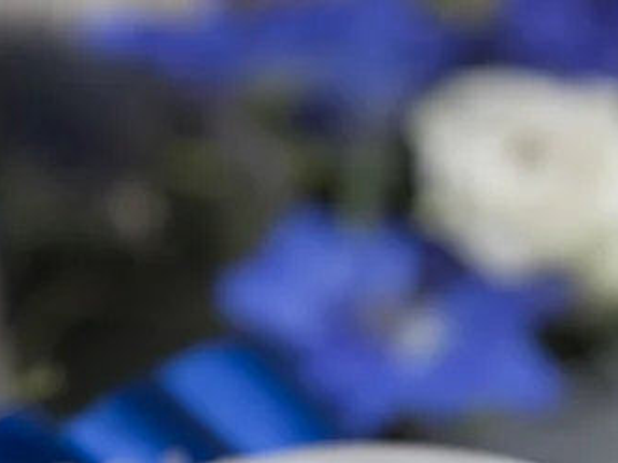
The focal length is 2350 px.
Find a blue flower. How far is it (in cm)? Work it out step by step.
Position in the image: (394, 323)
Edge pixels: (226, 275), (559, 376)
Apparent size = sqrt((559 - 226)**2 + (376 - 275)**2) = 348 px
True size ~ 5.8 cm
Depth = focal length * true size / apparent size = 2350 * 5.8 / 348 = 39.2 cm
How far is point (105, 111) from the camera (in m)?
0.424
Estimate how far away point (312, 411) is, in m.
0.368
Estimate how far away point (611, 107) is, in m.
0.420
